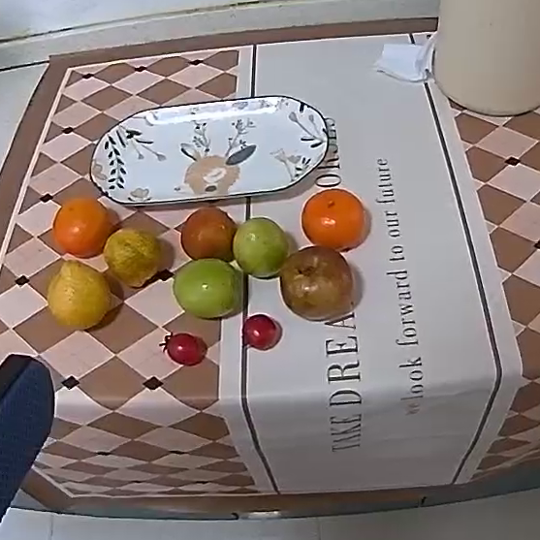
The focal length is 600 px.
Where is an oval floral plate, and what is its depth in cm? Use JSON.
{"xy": [233, 148], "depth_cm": 69.2}
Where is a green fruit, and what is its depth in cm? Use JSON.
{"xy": [210, 289], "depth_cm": 52.4}
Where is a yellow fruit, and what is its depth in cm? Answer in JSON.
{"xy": [81, 298], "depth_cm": 51.9}
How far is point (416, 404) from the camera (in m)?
0.504
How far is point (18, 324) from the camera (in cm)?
55.9
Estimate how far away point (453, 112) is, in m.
0.716
